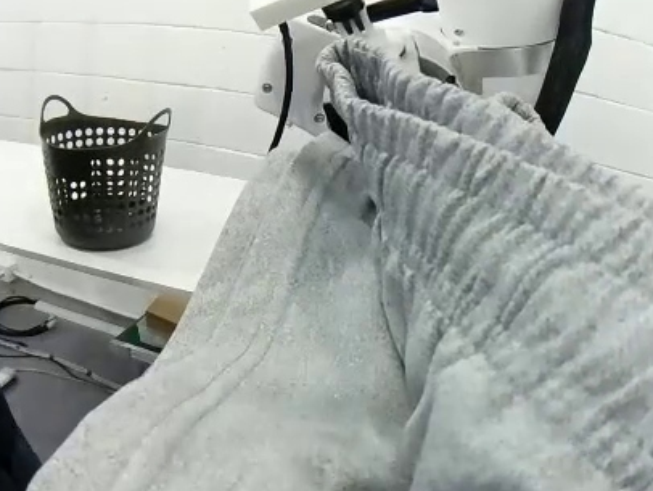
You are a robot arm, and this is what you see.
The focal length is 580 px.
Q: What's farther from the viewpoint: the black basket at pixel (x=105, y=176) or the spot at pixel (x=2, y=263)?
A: I'd go with the spot at pixel (x=2, y=263).
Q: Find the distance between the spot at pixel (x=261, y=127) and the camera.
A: I'd estimate 1.79 m.
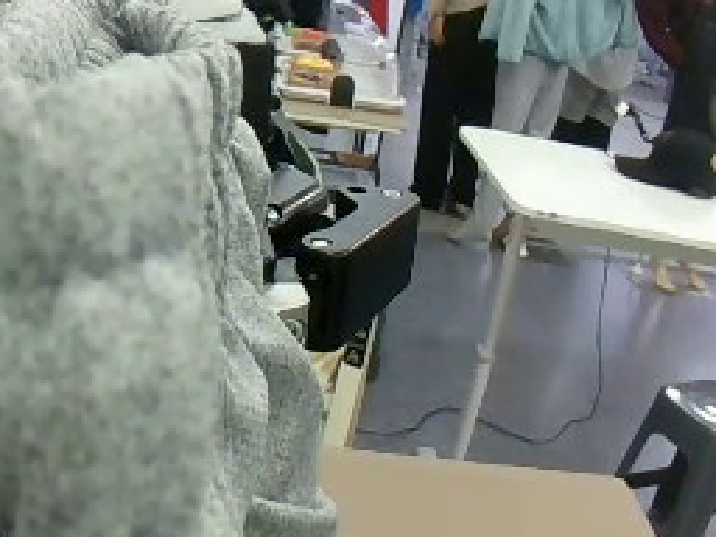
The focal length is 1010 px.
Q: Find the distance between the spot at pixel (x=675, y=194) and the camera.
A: I'd estimate 2.12 m.
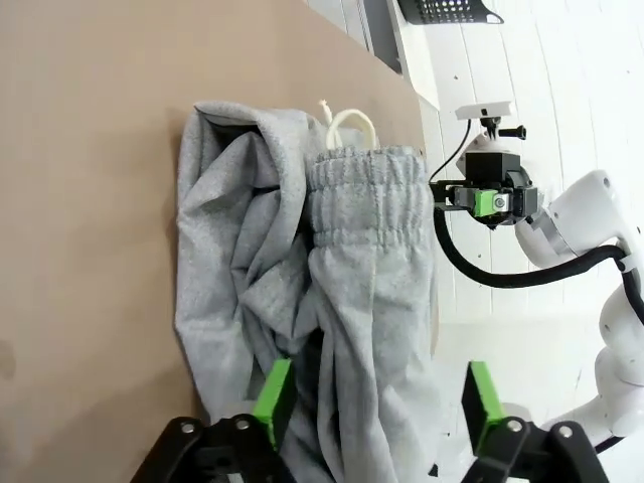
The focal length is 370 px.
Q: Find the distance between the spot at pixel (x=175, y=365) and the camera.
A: I'd estimate 0.14 m.
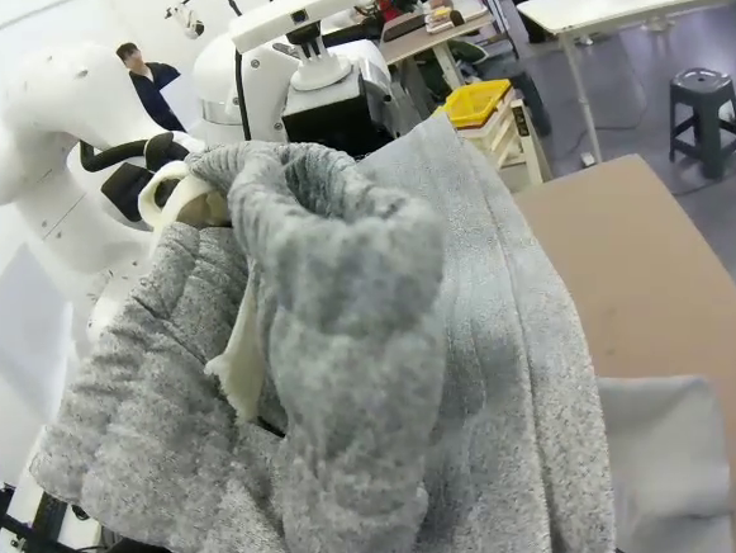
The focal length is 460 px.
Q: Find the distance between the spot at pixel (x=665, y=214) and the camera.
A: I'd estimate 0.56 m.
